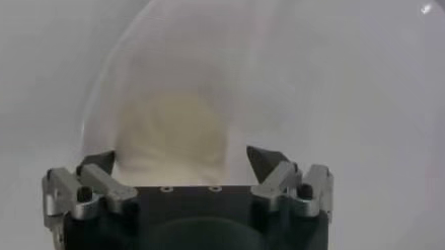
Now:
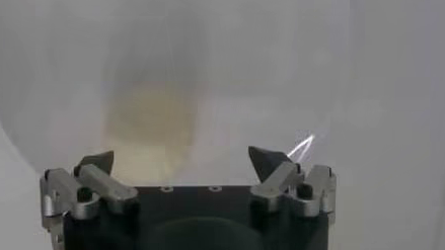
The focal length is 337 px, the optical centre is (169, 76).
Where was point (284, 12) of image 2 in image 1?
[399, 129]
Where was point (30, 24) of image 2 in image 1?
[130, 138]
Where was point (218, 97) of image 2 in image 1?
hidden
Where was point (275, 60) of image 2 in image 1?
[385, 180]
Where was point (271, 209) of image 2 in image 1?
on the gripper
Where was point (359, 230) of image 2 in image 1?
out of view
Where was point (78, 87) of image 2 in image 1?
hidden
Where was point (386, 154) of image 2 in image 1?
out of view
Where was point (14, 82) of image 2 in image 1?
hidden
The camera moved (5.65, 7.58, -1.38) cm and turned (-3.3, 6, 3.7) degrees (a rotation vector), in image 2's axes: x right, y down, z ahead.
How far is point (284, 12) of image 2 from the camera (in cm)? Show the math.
In image 1: (399, 129)
Lens distortion: small
With the camera's turn undone = (399, 129) rotated by (3.3, -6, -3.7) degrees = (351, 94)
Shift in y = 94 - 12 = 82 px
Pixels from centre = 94 - 76 = 18 px
Depth = (focal length * move down - pixels from centre * move ahead) / shift = (337 * 7.58 - 18 * (-1.38)) / 82 = (2554.46 - (-24.84)) / 82 = 2579.3 / 82 = 31.5 cm
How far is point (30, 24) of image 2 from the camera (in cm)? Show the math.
In image 1: (130, 138)
Lens distortion: small
With the camera's turn undone = (130, 138) rotated by (3.3, -6, -3.7) degrees = (98, 123)
Shift in y = 123 - 24 = 99 px
Pixels from centre = 123 - 76 = 47 px
Depth = (focal length * move down - pixels from centre * move ahead) / shift = (337 * 7.58 - 47 * (-1.38)) / 99 = (2554.46 - (-64.86)) / 99 = 2619.32 / 99 = 26.5 cm
